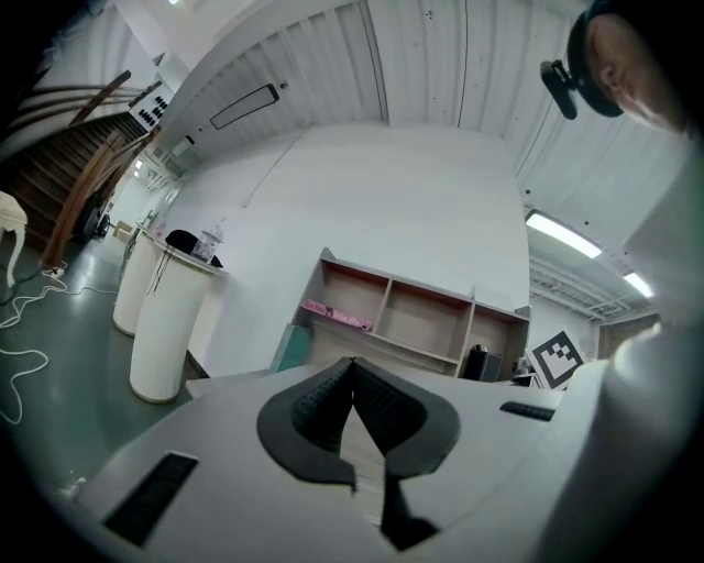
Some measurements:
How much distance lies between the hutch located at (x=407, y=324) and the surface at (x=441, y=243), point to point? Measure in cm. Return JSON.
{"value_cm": 42.2}
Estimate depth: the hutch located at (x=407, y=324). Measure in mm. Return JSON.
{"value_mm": 650}
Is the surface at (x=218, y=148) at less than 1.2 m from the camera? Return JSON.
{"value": false}
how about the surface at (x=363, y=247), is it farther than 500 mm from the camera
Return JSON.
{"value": true}
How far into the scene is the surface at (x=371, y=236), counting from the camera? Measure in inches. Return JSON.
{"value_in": 32.6}
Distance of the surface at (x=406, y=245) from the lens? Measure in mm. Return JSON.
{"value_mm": 770}
